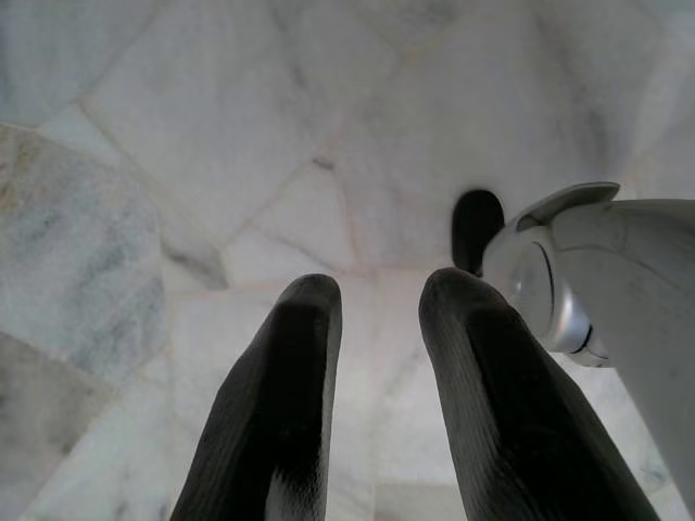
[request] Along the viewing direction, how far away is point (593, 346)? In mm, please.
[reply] 253 mm.
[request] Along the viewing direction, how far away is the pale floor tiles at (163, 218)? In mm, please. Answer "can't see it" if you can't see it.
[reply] 689 mm.
